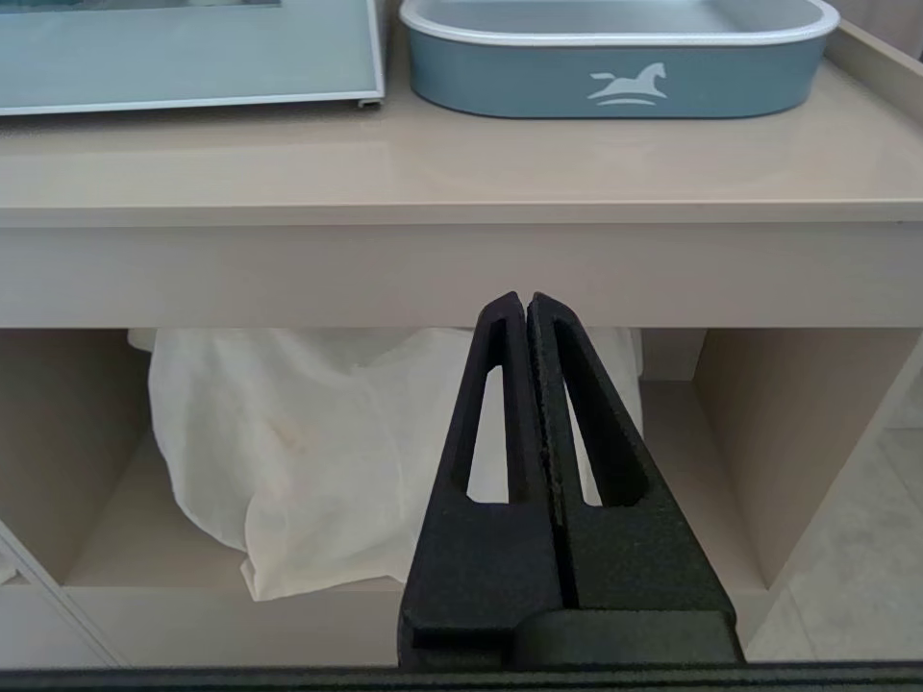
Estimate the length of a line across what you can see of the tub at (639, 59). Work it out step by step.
True size ≈ 30.8 cm
Endpoints: (411, 59), (821, 59)
Size in pixels = 821 - 411 = 410 px
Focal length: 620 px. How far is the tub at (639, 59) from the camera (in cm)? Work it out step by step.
Distance = focal length · true size / size in pixels = 620 · 30.8 / 410 = 46.6 cm
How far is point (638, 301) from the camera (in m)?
0.419
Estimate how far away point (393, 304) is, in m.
0.427
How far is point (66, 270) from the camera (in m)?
0.408
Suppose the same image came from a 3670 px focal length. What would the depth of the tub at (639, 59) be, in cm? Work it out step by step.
Distance = focal length · true size / size in pixels = 3670 · 30.8 / 410 = 275.7 cm
